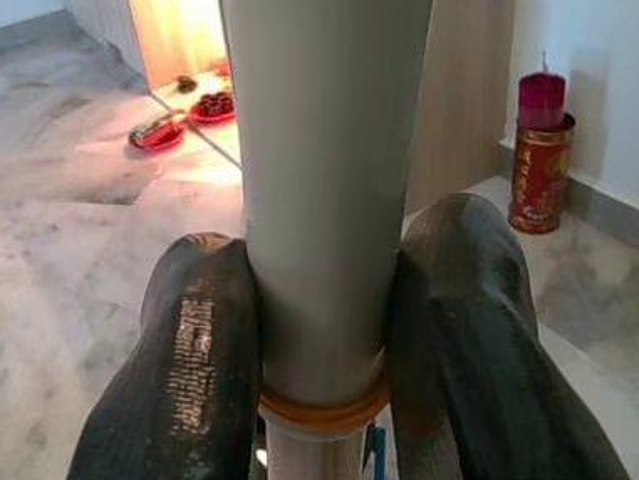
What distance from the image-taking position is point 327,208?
0.080 metres

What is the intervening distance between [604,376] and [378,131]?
108.3cm

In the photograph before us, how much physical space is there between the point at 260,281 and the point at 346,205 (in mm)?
17

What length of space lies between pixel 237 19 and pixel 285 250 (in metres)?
0.029

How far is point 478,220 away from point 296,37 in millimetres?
57

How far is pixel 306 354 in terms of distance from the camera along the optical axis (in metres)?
0.094

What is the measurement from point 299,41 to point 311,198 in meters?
0.020

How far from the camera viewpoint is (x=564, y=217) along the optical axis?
1.370m

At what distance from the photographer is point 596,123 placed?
4.108 ft

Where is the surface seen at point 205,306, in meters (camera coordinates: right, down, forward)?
(-0.013, 0.008, 0.079)

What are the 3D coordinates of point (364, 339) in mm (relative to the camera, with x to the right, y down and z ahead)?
(6, 13, 92)

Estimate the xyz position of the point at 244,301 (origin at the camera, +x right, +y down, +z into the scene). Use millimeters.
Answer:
(-9, 7, 82)

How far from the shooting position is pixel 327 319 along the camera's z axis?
89 millimetres

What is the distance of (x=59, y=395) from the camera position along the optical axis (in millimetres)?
1102

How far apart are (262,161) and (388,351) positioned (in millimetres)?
32

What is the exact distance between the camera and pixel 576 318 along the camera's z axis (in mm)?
1153

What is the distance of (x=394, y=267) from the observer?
90 mm

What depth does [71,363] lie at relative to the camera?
45.52 inches
